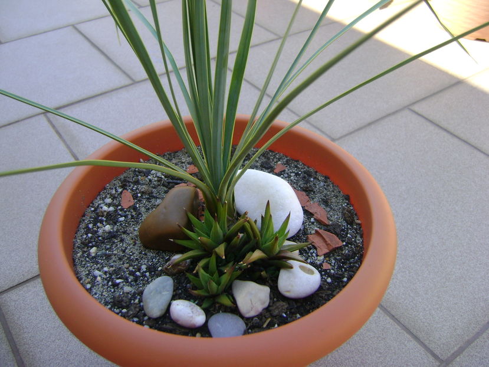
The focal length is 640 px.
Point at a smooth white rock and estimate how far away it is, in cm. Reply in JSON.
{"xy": [271, 192], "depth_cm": 70.3}
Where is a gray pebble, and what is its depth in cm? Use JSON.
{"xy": [157, 296], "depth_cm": 64.4}
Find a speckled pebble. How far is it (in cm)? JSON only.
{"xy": [187, 314], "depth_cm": 62.3}
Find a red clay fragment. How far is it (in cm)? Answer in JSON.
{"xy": [324, 241], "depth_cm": 70.2}
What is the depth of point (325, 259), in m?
0.69
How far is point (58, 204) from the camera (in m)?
0.68
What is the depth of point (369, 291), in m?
0.60
